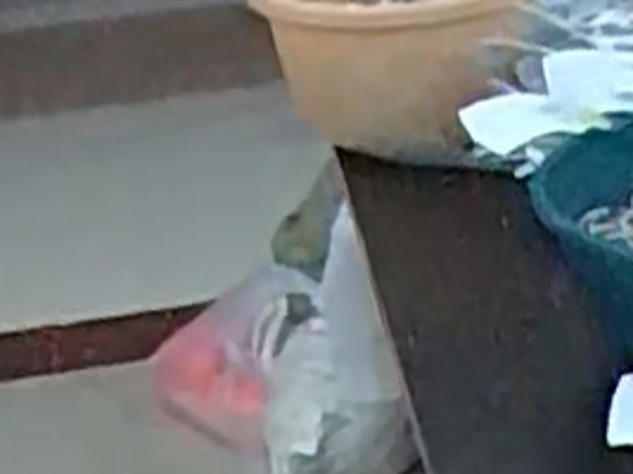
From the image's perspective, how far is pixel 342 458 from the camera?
163.0cm

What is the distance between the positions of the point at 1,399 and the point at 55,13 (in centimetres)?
62.0

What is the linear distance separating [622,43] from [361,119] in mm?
169

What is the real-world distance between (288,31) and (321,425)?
0.901 m

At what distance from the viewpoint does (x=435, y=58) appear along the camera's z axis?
30.69 inches

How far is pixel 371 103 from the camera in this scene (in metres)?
0.839

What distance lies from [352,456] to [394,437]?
73mm

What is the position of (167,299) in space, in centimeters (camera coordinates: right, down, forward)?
(-22.0, 9.3, 220.1)

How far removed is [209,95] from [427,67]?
5.373ft

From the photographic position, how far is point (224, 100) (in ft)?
7.789

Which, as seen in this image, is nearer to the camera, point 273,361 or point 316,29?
point 316,29

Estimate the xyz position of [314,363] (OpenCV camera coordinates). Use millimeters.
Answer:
(-2, 136, 1575)

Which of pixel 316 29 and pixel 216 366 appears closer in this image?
pixel 316 29

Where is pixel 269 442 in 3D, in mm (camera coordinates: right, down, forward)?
(-51, 223, 1603)

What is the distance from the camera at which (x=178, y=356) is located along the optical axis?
1694 millimetres

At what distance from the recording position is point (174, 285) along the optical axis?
2177 millimetres

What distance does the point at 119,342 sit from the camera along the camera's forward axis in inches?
83.06

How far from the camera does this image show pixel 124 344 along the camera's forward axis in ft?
6.813

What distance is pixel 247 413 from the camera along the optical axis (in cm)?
161.2

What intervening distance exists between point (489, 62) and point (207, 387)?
0.952 metres
